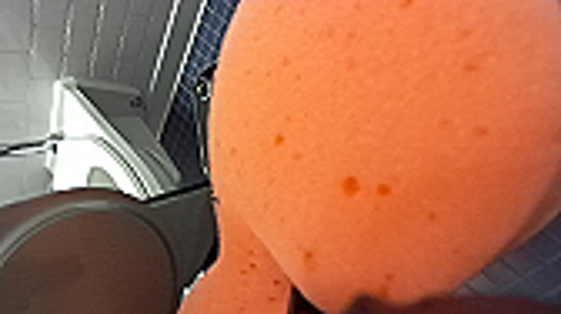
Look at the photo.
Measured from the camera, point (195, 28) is 106.0 cm away.
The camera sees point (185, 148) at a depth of 122.5 cm.
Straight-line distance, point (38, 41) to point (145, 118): 39.3 cm.
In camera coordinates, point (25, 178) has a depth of 102.4 cm.
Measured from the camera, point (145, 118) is 112.3 cm away.
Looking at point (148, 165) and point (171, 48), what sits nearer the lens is point (148, 165).
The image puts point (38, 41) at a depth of 81.1 cm.
